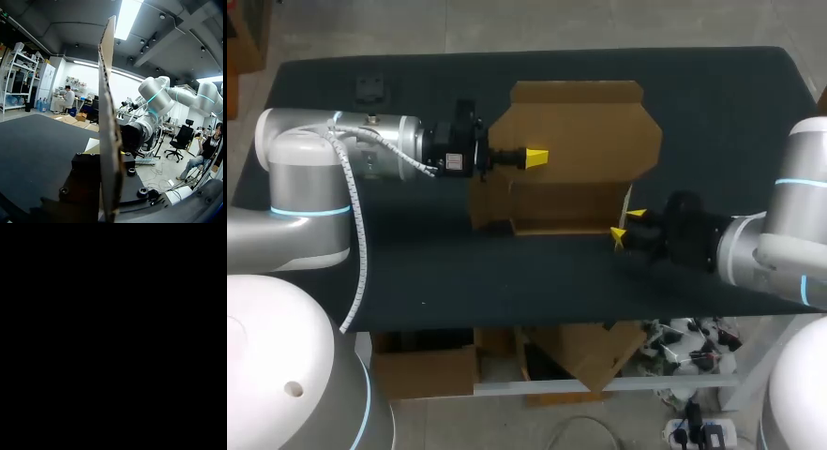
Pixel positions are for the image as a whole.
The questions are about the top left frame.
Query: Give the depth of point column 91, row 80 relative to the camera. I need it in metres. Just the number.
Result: 4.809
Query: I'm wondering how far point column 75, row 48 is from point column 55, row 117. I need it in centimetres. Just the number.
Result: 435.2
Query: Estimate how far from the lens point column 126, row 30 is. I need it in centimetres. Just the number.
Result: 142.5
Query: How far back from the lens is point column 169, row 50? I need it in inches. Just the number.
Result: 100.0
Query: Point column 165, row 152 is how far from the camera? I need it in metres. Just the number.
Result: 2.587
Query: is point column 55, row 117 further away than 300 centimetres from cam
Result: no
